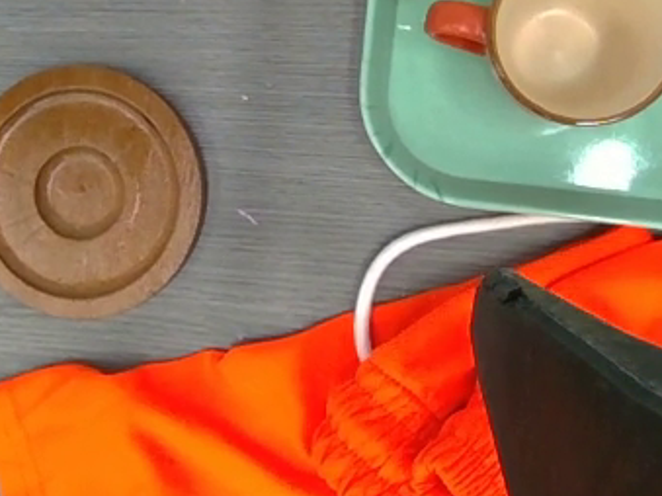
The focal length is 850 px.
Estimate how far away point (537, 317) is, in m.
0.119
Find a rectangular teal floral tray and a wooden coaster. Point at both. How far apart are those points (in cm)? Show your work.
Rectangular teal floral tray: pixel (635, 170), depth: about 33.3 cm
Wooden coaster: pixel (84, 165), depth: about 36.7 cm
Difference across the image: about 22.4 cm
Depth difference = 36.7 - 33.3 = 3.4 cm
Distance = sqrt(difference across the image^2 + depth difference^2) = sqrt(22.4^2 + 3.4^2) = 22.7 cm
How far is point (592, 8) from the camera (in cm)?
31.8
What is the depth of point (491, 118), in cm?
34.2
